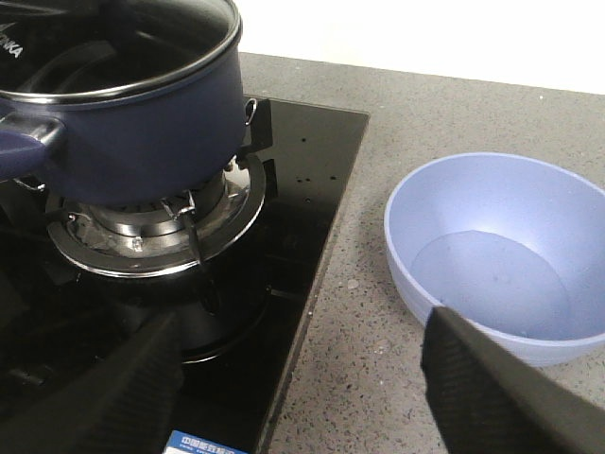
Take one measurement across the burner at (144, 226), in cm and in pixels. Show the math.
Physical size ~ 15.9 cm
Edges: (57, 245), (261, 203)
Apparent size = sqrt((261 - 57)**2 + (245 - 203)**2) = 208 px
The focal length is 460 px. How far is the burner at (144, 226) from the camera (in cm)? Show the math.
Depth = focal length * physical size / apparent size = 460 * 15.9 / 208 = 35.2 cm
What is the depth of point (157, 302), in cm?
32.6
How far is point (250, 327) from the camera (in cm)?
31.1
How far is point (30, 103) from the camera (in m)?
0.244
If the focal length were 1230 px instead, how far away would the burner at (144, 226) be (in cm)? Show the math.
Depth = focal length * physical size / apparent size = 1230 * 15.9 / 208 = 94.0 cm
